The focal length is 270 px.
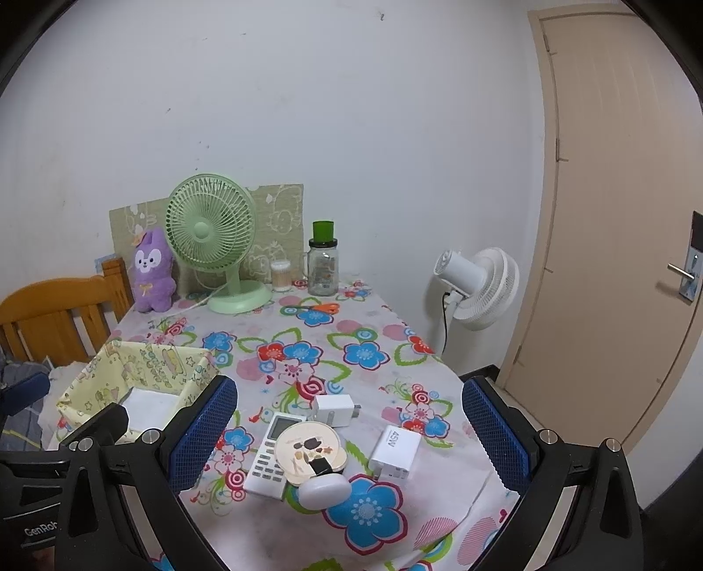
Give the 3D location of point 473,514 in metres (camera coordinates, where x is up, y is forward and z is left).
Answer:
(-0.226, 0.196, -0.131)

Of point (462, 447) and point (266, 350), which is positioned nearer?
point (462, 447)

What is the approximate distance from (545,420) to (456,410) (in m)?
1.174

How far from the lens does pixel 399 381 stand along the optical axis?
406 millimetres

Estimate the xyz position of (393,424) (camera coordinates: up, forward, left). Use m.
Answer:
(-0.160, 0.324, -0.057)

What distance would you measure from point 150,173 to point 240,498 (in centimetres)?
76.5

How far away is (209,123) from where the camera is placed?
0.529m

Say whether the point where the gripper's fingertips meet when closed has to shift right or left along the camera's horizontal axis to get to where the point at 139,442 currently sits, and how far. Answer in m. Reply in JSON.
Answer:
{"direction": "left", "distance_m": 0.065}

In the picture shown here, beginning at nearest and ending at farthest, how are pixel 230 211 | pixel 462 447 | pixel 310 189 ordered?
1. pixel 462 447
2. pixel 230 211
3. pixel 310 189

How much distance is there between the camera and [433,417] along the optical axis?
13.18 inches

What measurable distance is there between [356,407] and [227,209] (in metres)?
0.421

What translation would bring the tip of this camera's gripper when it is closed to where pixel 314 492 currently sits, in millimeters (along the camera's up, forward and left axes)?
(-144, 77, 34)

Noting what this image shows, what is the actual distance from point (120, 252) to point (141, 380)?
1.646 feet

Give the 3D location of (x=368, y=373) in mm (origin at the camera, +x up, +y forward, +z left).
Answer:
(-116, 423, -31)

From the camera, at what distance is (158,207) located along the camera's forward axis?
0.572m

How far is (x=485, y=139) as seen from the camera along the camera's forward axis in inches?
30.82

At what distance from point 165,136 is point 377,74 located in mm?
630

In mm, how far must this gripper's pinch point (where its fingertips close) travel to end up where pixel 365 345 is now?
371

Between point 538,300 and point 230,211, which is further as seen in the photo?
point 538,300

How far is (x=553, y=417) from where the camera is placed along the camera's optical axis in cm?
96.5

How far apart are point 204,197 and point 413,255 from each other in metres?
0.672

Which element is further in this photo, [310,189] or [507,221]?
[507,221]

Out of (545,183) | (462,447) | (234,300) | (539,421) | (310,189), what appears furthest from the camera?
(539,421)

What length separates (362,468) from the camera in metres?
0.264

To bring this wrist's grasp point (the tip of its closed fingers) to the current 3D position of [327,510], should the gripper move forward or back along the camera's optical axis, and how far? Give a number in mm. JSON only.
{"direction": "forward", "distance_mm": 86}

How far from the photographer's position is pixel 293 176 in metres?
0.672

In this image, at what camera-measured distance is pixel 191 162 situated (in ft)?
1.835
